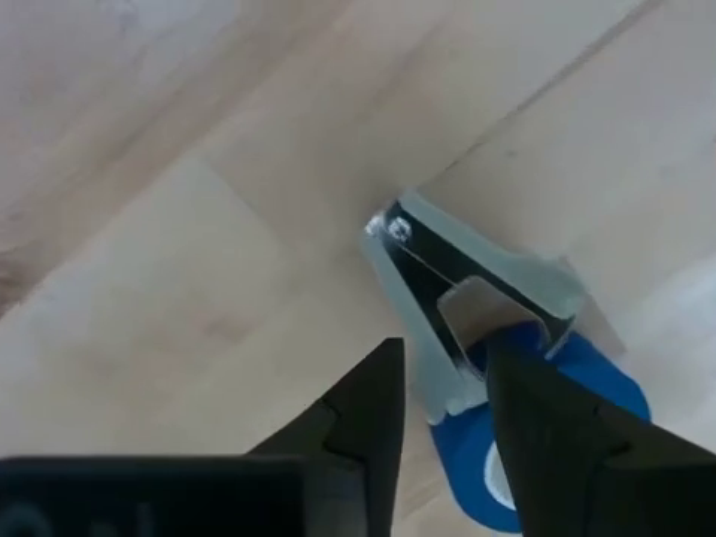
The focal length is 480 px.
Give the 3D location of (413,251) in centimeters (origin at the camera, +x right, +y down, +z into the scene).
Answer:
(1.4, -0.4, 11.7)

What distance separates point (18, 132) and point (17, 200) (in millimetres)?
15

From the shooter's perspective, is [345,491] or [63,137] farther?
[63,137]

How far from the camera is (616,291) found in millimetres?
143

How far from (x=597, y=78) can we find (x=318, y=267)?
87 millimetres

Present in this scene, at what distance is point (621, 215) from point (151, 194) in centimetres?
12.6

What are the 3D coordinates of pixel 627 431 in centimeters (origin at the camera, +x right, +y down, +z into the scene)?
(3.6, 2.2, 6.1)

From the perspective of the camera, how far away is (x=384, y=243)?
0.389 feet

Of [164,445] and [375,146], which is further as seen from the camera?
[164,445]

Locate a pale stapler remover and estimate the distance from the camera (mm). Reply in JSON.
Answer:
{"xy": [463, 308], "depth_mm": 136}

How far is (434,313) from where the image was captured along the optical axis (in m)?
0.120

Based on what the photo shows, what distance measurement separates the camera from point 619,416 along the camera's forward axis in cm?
6.5

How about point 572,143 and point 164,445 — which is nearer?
point 572,143

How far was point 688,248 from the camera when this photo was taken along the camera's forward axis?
0.462 ft

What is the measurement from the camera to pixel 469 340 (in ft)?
0.460

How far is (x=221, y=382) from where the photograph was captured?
0.139 meters

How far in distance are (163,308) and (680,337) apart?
0.531 feet

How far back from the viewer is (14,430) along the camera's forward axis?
0.451 ft
